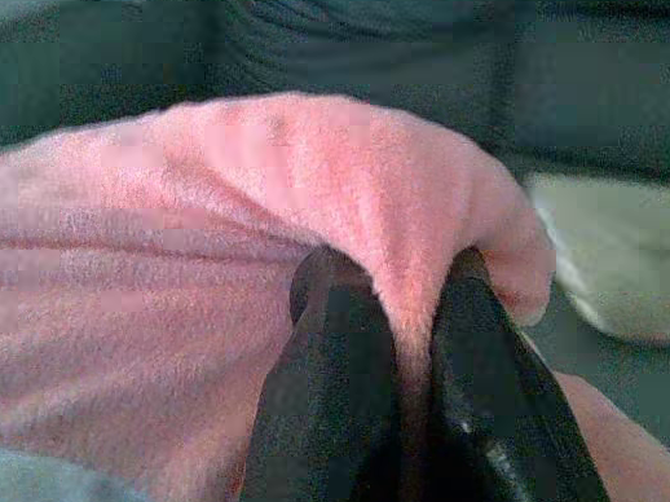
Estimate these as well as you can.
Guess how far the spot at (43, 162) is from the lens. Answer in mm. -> It's about 131 mm away.
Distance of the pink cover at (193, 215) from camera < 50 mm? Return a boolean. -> False
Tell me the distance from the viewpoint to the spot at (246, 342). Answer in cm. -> 9.7 cm or so.
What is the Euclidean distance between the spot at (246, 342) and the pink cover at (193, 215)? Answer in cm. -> I get 2.9 cm.
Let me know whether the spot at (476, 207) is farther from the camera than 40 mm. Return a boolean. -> True
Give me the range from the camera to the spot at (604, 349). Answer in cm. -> I'd say 44.7 cm.
